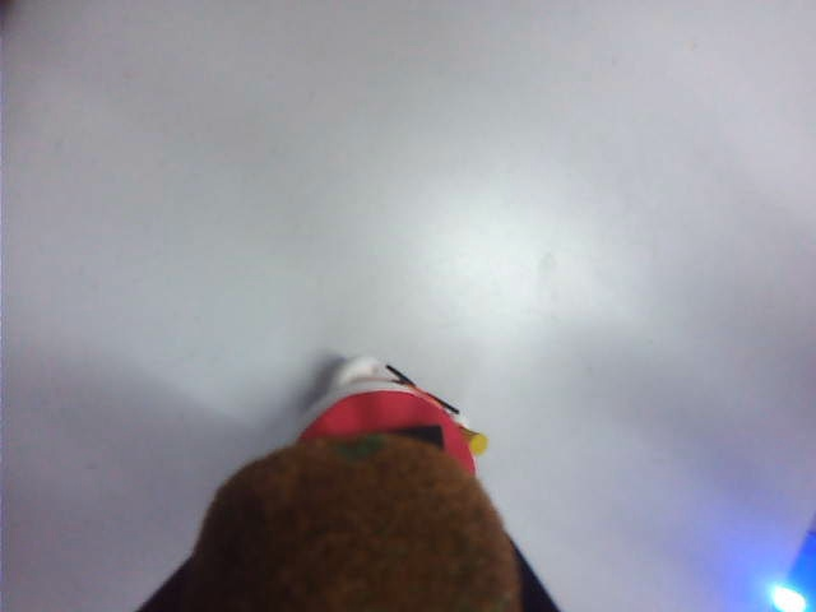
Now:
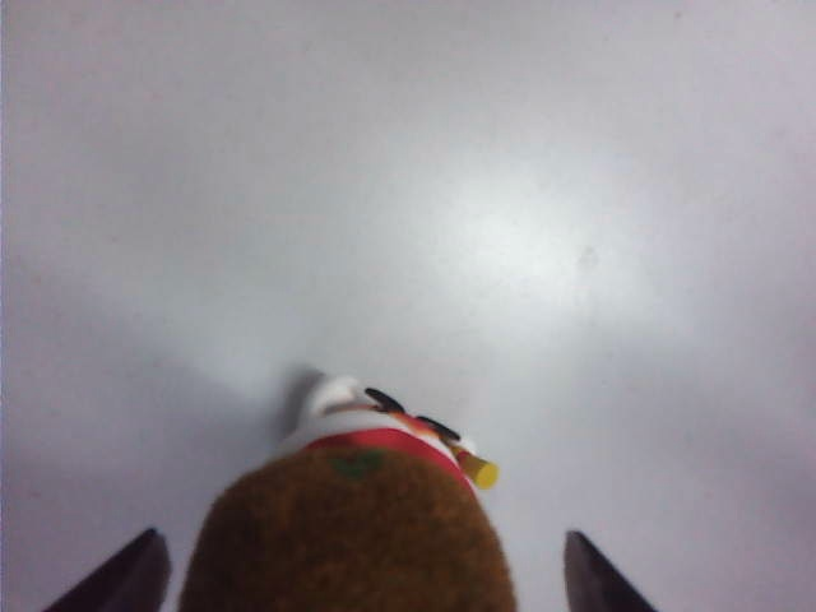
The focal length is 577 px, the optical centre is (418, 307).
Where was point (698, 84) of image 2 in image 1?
[630, 122]
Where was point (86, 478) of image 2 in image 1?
[147, 451]
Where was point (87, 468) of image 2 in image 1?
[148, 443]
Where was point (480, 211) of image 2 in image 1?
[459, 227]
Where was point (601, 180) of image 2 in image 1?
[555, 200]
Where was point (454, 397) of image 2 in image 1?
[444, 379]
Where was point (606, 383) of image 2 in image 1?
[568, 364]
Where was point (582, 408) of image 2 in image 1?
[549, 386]
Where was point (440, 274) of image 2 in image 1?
[429, 279]
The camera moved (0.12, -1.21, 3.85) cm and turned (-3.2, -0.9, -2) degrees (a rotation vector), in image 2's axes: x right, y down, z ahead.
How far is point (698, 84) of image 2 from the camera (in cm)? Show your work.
Same point in image 1: (630, 122)
Lens distortion: small
Corrected for the turn = (630, 122) rotated by (3.2, 0.9, 2) degrees = (652, 92)
Parallax in x = 652 - 698 = -46 px
Pixels from centre = 652 - 418 = 234 px
Depth = (focal length * move right - pixels from centre * move ahead) / parallax = (577 * 0.12 - 234 * 3.85) / (-46) = (69.24 - 900.9) / (-46) = -831.66 / (-46) = 18.1 cm
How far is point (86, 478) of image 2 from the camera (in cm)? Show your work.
Same point in image 1: (147, 451)
Lens distortion: small
Corrected for the turn = (147, 451) rotated by (3.2, 0.9, 2) degrees = (157, 407)
Parallax in x = 157 - 86 = 71 px
Pixels from centre = 157 - 418 = -261 px
Depth = (focal length * move right - pixels from centre * move ahead) / parallax = (577 * 0.12 - (-261) * 3.85) / 71 = (69.24 - (-1004.85)) / 71 = 1074.09 / 71 = 15.1 cm
